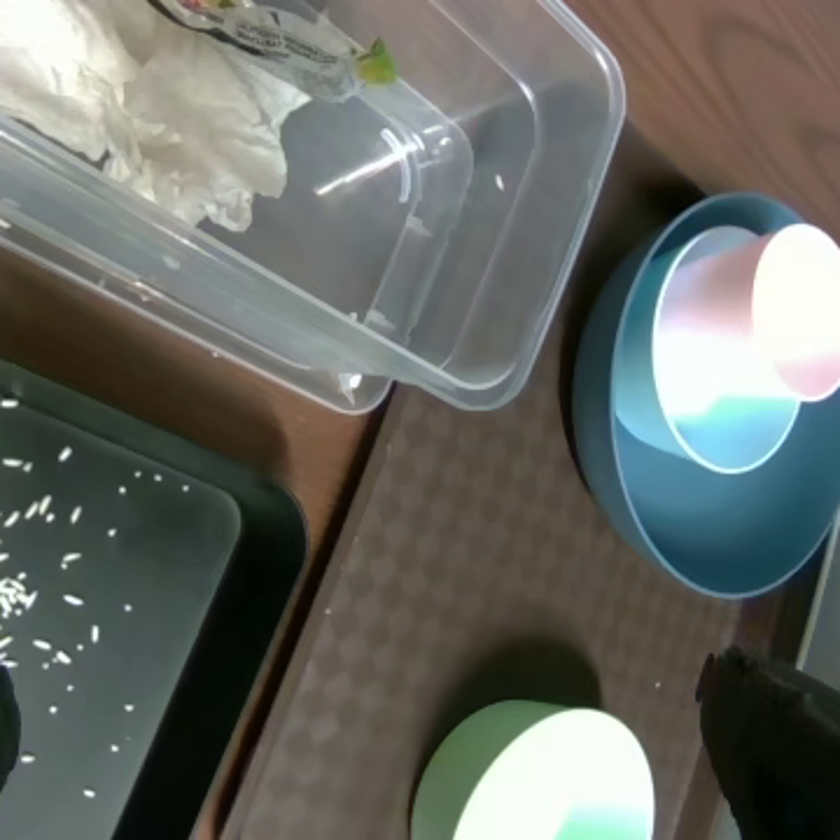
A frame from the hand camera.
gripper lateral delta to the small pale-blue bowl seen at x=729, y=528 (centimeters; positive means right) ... 20.6
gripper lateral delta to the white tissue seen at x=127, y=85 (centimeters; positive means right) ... -7.1
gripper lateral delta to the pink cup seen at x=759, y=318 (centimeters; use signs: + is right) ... 16.8
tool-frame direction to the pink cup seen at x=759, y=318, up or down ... down
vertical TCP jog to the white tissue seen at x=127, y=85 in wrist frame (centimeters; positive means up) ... 6.3
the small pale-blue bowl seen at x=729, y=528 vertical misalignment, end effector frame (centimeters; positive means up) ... -16.1
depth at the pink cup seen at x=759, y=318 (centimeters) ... 31.1
